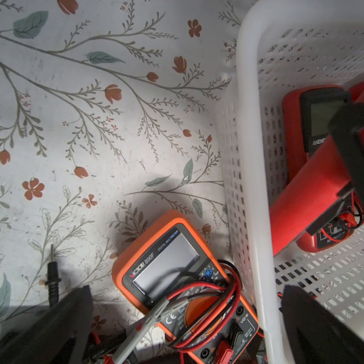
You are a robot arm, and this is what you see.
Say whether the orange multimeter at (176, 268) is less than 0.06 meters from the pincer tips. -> nope
